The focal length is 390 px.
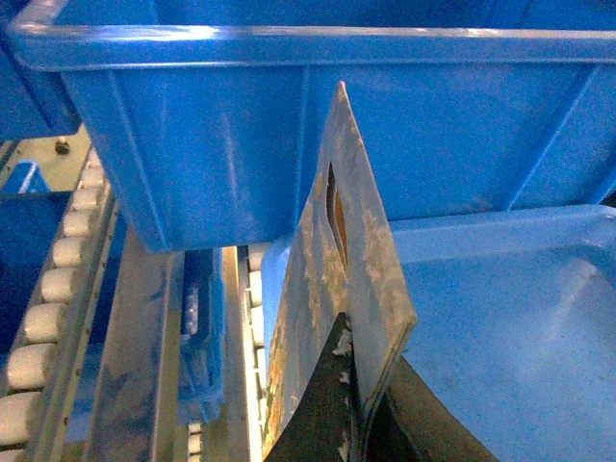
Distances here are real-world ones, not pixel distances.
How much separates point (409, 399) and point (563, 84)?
0.275 meters

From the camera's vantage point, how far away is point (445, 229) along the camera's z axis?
0.332 m

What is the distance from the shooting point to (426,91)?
0.240 metres

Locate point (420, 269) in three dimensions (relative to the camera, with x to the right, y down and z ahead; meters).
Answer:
(0.087, 0.027, 0.334)

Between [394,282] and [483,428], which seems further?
[483,428]

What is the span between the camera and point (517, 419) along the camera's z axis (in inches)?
9.92

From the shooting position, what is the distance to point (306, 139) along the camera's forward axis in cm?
24.6

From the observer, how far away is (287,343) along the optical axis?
0.558 feet

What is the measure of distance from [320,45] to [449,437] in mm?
194

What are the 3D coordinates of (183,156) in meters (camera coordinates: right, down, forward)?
(-0.084, -0.051, 0.239)

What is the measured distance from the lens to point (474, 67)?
0.235 metres

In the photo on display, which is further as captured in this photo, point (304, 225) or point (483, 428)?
point (483, 428)

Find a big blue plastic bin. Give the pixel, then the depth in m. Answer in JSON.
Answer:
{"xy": [289, 125], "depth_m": 0.236}

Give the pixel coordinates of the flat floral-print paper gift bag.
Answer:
(352, 279)

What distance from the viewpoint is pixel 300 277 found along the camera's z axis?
159 millimetres

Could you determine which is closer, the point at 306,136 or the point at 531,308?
the point at 306,136

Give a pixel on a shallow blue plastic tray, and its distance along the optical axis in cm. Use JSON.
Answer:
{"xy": [510, 319], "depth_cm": 30.4}

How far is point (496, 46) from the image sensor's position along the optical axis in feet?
0.736

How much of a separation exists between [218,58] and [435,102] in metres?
0.136

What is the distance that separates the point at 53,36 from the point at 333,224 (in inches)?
6.53
